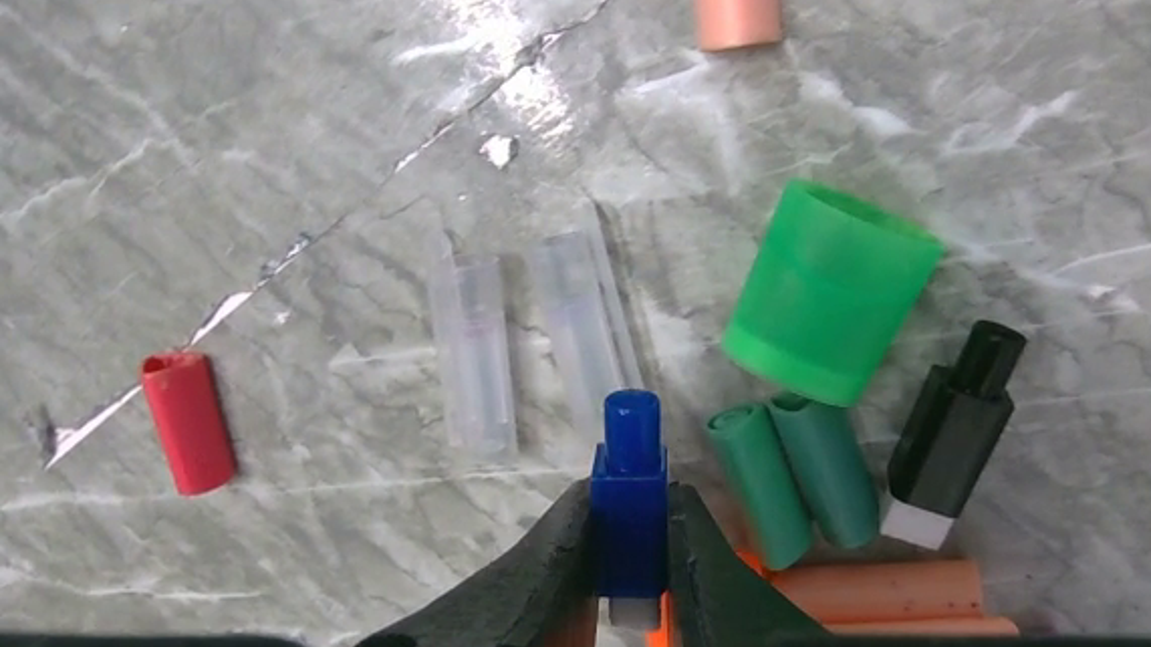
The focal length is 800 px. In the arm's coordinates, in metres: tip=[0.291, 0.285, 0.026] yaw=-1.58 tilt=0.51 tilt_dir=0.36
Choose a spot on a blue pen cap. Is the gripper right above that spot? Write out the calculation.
Blue pen cap: at (629, 488)
Going straight down, the gripper lands at: (631, 501)
Error right in the image ≈ 0.005 m
Error up in the image ≈ 0.014 m
Image right, in the arm's axes = (cos(yaw), sin(yaw)) = (cos(-1.58), sin(-1.58)) = (-0.009, -1.000)
Image up, in the arm's axes = (-sin(yaw), cos(yaw)) = (1.000, -0.009)
Move = error right × image right + error up × image up = 0.005 × (-0.009, -1.000) + 0.014 × (1.000, -0.009) = (0.014, -0.005) m
Goal = tip + move = (0.291, 0.285) + (0.014, -0.005) = (0.305, 0.280) m
Distance to move = √(0.014² + (-0.005)²) = 0.015 m
Lined up (within 0.02 m)? 0.015 < 0.02, so yes
